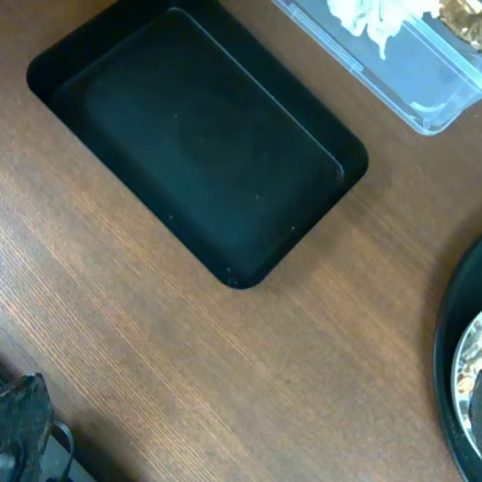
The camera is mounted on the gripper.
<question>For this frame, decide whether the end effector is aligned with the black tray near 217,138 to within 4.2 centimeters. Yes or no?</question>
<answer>no</answer>
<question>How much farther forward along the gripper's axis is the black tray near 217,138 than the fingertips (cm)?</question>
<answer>35.7 centimeters</answer>
